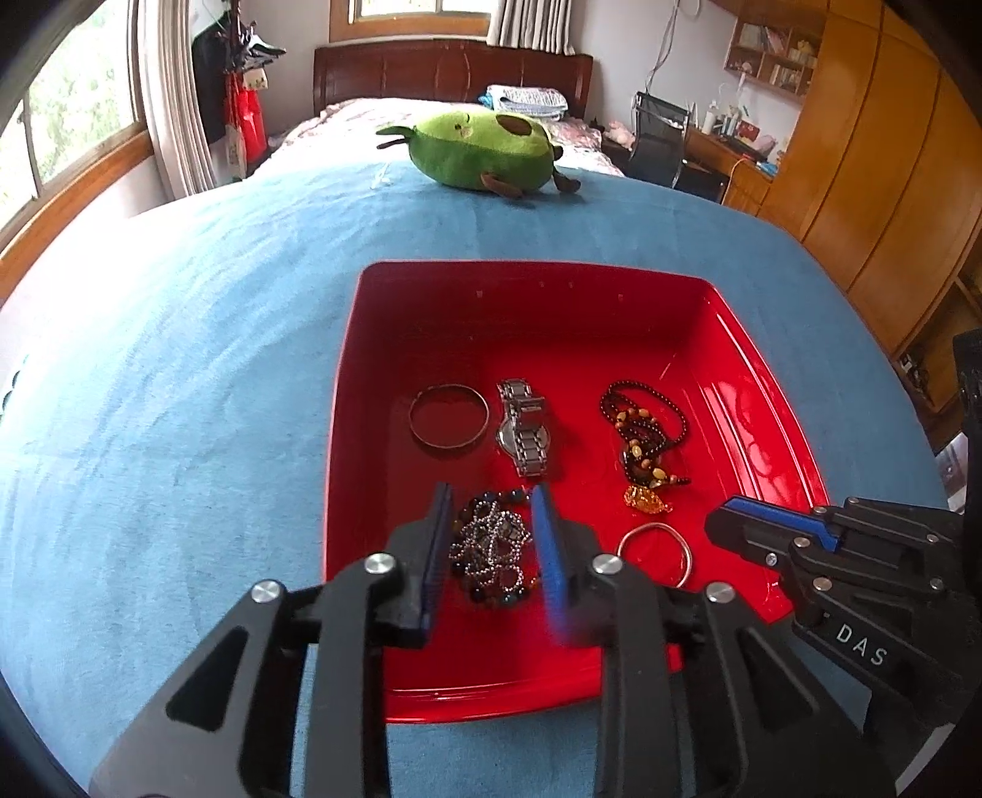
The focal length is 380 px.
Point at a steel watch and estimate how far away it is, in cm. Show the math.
Position in the image: (521, 427)
Endpoints: (498, 428), (548, 430)
Apparent size = √((548 - 498)² + (430 - 428)²) = 50 px
True size ≈ 3.0 cm
Depth = focal length · true size / apparent size = 380 · 3.0 / 50 = 22.8 cm
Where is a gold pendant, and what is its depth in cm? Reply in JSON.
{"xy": [645, 499], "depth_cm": 20.9}
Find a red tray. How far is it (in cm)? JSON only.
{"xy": [393, 289], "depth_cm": 22.3}
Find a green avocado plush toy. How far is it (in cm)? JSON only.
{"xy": [485, 151], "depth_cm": 36.9}
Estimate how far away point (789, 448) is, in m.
0.180
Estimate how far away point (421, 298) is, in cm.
23.5
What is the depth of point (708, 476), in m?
0.227
